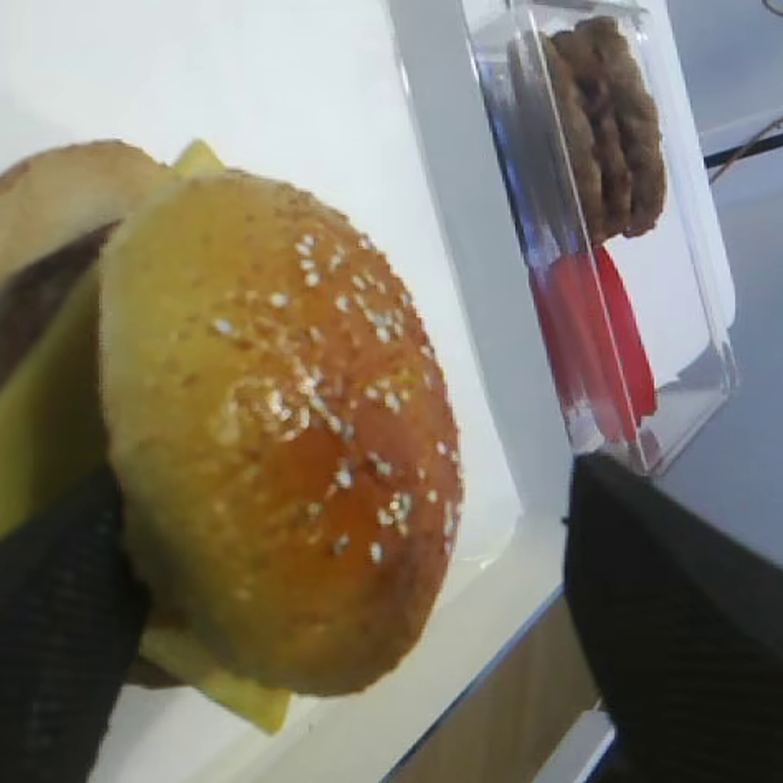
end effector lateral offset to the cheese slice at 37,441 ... Left by 2.0 inches.
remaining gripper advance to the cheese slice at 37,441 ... 0.5 inches.
